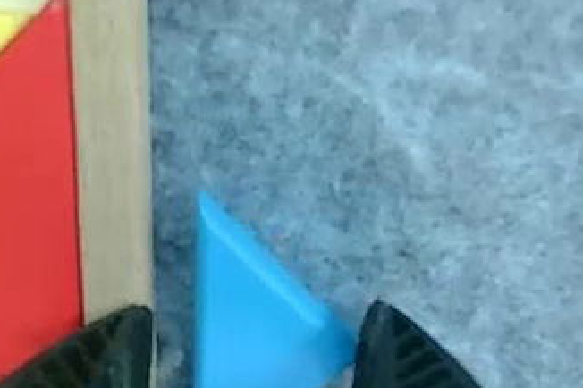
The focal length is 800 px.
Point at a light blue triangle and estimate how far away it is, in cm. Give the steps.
Position in the image: (270, 345)
Edges: (196, 333), (353, 336)
Span in pixels = √((353 - 196)² + (336 - 333)²) = 157 px
Physical span ≈ 2.3 cm
Depth = focal length · physical span / span in pixels = 800 · 2.3 / 157 = 11.7 cm
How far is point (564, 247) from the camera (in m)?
0.12
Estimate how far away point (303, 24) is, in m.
0.11
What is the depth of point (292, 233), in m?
0.12
